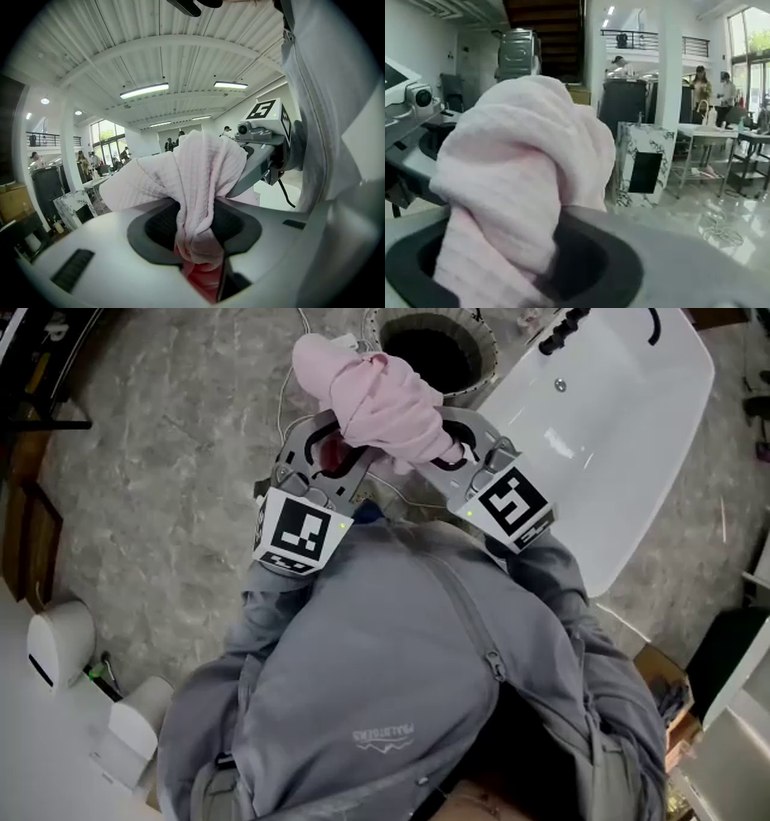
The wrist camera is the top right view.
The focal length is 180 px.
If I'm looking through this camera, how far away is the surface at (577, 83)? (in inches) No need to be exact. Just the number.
115
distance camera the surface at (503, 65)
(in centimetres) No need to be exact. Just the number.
214
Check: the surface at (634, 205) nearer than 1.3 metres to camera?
No.
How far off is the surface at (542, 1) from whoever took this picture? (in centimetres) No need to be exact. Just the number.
218
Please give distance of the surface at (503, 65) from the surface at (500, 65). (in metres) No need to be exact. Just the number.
0.04
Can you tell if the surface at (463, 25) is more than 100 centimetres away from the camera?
Yes.
